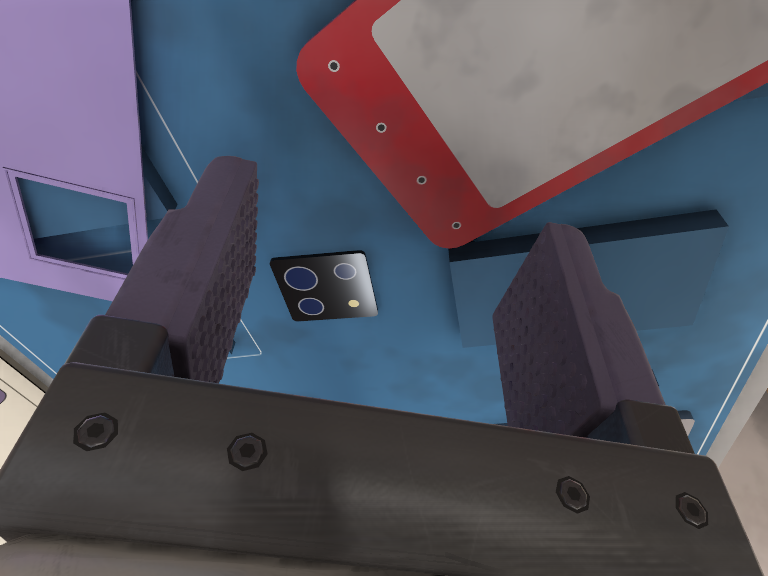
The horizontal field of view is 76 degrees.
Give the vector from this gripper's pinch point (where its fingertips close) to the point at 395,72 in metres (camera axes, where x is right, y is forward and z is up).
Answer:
(0.001, -0.006, 0.044)

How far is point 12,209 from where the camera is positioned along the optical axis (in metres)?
0.162

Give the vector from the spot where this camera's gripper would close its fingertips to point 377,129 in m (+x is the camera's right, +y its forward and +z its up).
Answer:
(-0.004, 0.004, 0.033)

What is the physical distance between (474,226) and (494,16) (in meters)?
0.060

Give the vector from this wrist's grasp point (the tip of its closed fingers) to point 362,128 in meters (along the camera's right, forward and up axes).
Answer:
(-0.008, 0.004, 0.033)

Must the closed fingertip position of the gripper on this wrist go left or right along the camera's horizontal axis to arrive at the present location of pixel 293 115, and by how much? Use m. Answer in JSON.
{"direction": "left", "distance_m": 0.029}

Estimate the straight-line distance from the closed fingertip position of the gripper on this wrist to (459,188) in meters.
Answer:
0.032

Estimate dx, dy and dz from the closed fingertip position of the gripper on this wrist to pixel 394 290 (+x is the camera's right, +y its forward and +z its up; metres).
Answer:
(0.002, 0.067, -0.012)

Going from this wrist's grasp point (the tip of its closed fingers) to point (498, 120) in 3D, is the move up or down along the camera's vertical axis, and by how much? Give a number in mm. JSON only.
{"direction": "up", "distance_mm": 35}

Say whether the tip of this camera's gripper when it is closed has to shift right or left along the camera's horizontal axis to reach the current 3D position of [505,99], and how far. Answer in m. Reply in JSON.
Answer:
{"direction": "right", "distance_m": 0.030}

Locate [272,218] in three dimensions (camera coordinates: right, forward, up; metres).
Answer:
(-0.039, 0.174, 0.025)

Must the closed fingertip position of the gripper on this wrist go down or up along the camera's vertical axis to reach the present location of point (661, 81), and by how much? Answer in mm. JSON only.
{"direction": "up", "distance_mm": 42}

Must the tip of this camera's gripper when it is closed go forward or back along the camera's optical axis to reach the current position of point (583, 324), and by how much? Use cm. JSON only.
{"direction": "back", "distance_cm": 3.2}

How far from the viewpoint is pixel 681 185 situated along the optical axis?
0.519 feet

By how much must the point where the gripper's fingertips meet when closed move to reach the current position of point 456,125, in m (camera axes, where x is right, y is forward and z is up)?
(0.018, 0.003, 0.034)

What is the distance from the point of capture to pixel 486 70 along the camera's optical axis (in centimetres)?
12.4

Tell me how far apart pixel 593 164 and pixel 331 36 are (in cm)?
8.0

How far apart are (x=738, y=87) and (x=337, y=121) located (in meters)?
0.104

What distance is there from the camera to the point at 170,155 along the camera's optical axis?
157mm

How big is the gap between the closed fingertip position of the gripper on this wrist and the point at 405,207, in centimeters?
2.6
